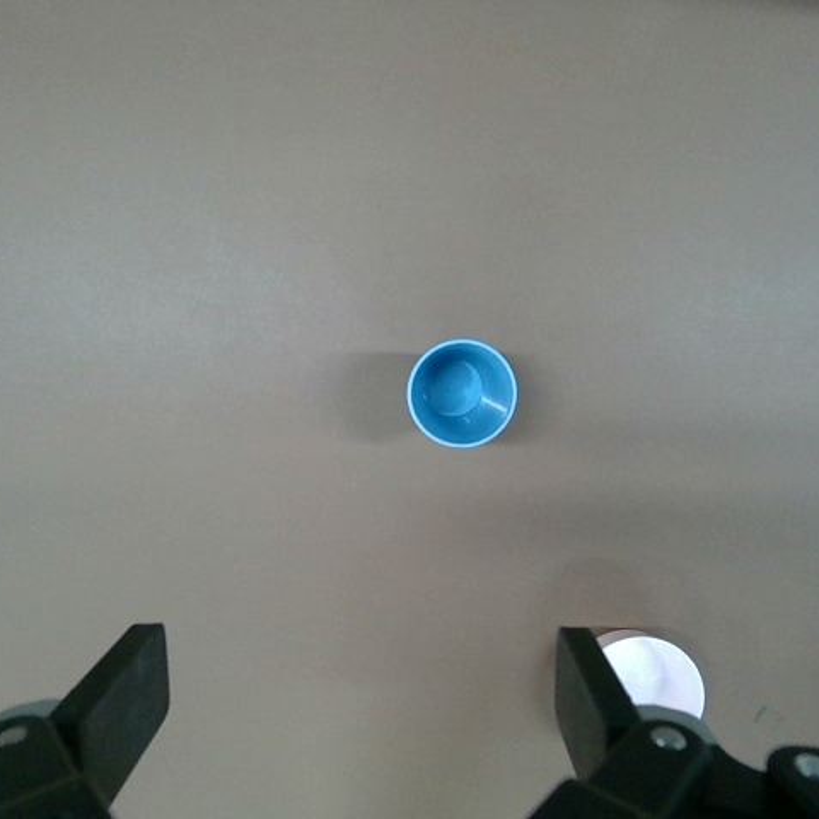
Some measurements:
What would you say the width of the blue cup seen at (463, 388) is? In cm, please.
9.2
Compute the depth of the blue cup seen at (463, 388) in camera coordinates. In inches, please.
23.7
